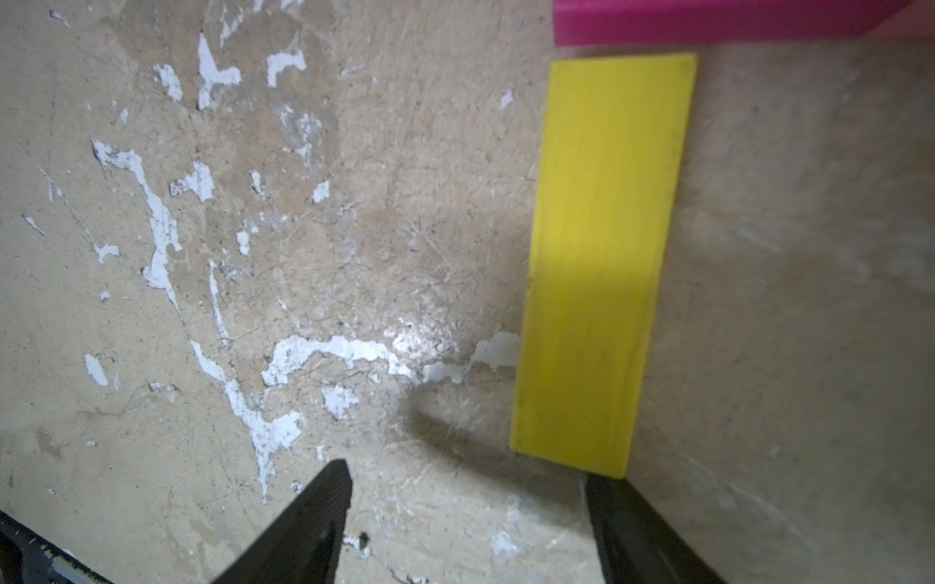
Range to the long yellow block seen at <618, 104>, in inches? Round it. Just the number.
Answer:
3
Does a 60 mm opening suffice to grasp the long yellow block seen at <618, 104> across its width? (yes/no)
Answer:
yes
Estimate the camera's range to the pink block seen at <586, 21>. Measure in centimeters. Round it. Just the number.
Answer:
7
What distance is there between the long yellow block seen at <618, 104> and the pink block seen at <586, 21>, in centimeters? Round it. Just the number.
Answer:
2
